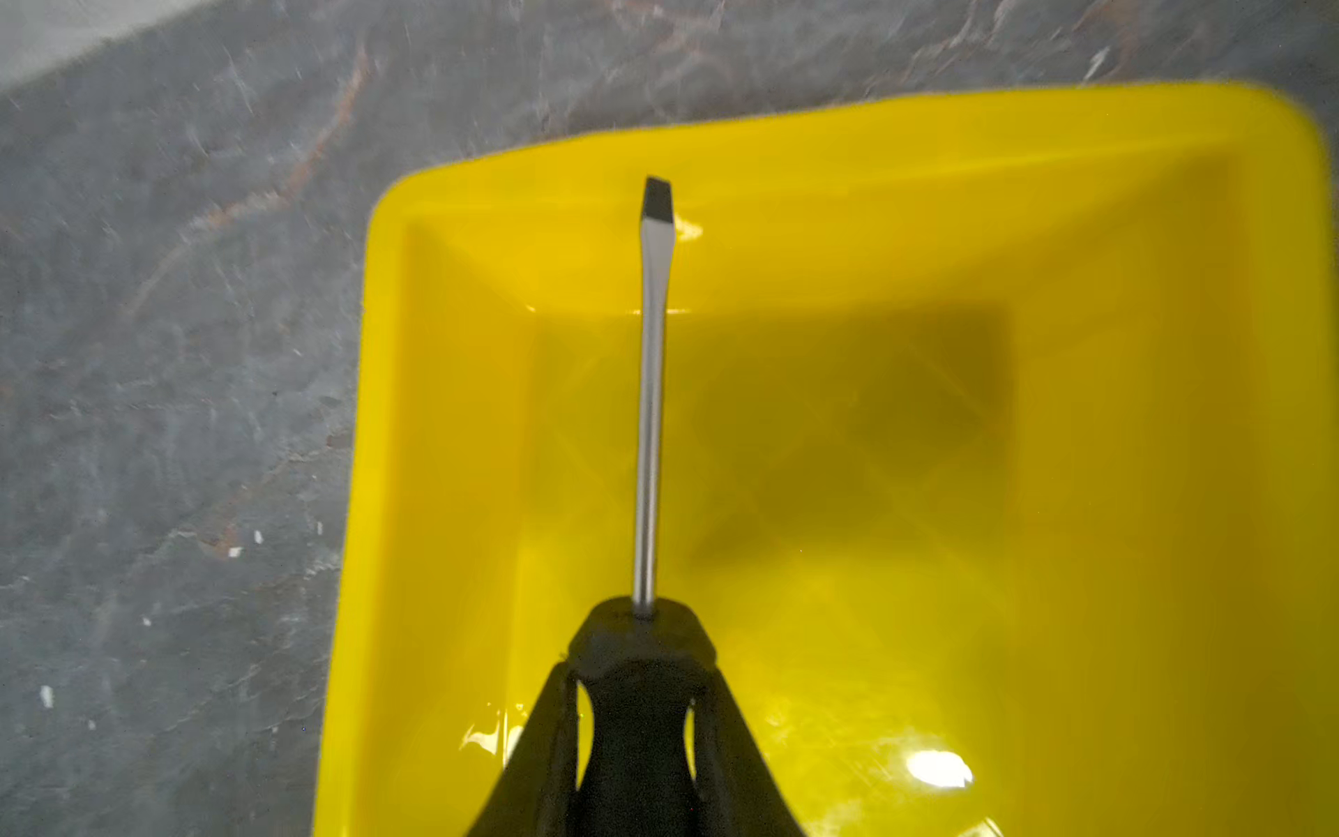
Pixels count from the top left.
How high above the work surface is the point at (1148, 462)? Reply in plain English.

The point at (1148, 462) is 5.0 cm above the work surface.

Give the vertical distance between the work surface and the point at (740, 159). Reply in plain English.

Relative to the work surface, the height of the point at (740, 159) is 7.2 cm.

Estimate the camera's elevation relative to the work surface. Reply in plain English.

The camera is 17.0 cm above the work surface.

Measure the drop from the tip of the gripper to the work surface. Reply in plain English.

To bring its tips level with the work surface, the hand must descend 7.4 cm.

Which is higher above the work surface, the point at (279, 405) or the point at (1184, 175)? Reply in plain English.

Of the point at (279, 405) and the point at (1184, 175), the point at (1184, 175) is higher.

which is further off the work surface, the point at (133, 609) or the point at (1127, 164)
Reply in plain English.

Of the point at (133, 609) and the point at (1127, 164), the point at (1127, 164) is higher.

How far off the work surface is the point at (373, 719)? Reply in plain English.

Relative to the work surface, the height of the point at (373, 719) is 7.4 cm.

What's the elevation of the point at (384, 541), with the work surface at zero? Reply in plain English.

Measured up from the work surface, the point at (384, 541) is at 7.5 cm.

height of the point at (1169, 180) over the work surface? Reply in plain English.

Relative to the work surface, the height of the point at (1169, 180) is 6.6 cm.

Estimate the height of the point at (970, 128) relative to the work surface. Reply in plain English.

The point at (970, 128) is 7.3 cm above the work surface.

